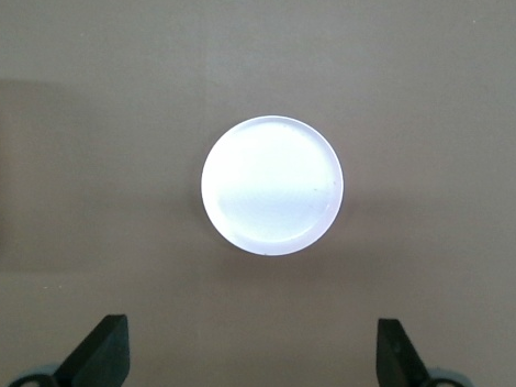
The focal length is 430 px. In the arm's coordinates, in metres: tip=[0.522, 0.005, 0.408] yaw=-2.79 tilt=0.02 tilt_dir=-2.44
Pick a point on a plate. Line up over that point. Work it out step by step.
Plate: at (271, 174)
Spot straight below the gripper: (268, 184)
Offset right in the picture: about 0.005 m
Offset up in the picture: about 0.014 m
Picture right, in the arm's axes = (cos(yaw), sin(yaw)) = (cos(-2.79), sin(-2.79)) = (-0.939, -0.344)
Picture up, in the arm's axes = (-sin(yaw), cos(yaw)) = (0.344, -0.939)
Move = offset right * picture right + offset up * picture up = 0.005 * (-0.939, -0.344) + 0.014 * (0.344, -0.939) = (0.000, -0.015) m
Target = tip + move = (0.522, 0.005) + (0.000, -0.015) = (0.522, -0.010) m
Length of the move = sqrt(0.000^2 + (-0.015)^2) = 0.015 m
Lined up before moving (within 0.02 m)? 0.015 < 0.02, so yes
